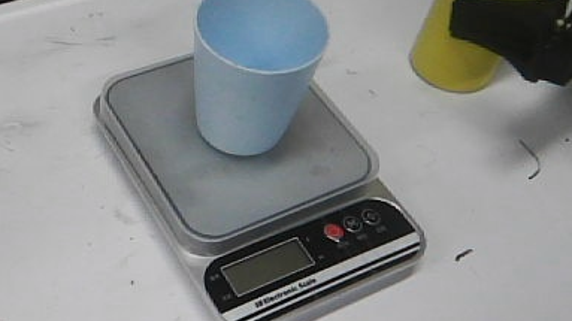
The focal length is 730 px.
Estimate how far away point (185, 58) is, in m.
0.504
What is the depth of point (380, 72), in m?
0.571
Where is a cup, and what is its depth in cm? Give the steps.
Position in the image: (259, 32)
Endpoints: (194, 68), (314, 68)
Span in the image = 314 − 194 = 120 px
Real span ≈ 6.7 cm
Depth = focal length × real span ÷ span in the image = 730 × 6.7 ÷ 120 = 40.8 cm
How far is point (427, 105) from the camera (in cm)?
55.4
